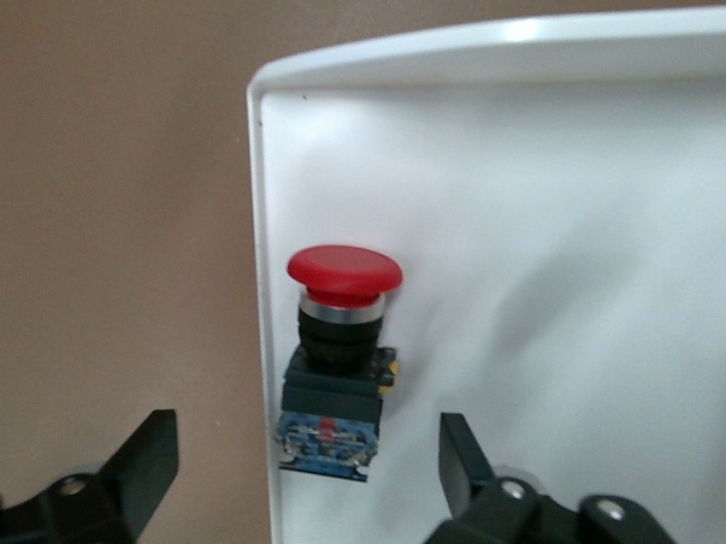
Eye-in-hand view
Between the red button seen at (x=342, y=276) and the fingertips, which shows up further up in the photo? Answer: The red button seen at (x=342, y=276).
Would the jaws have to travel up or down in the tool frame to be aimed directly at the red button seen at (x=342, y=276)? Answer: Up.
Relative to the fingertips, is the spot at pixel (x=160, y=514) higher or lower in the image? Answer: Lower.
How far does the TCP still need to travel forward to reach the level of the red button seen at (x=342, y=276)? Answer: 4.5 cm.
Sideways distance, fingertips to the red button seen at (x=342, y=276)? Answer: 1.1 cm right.
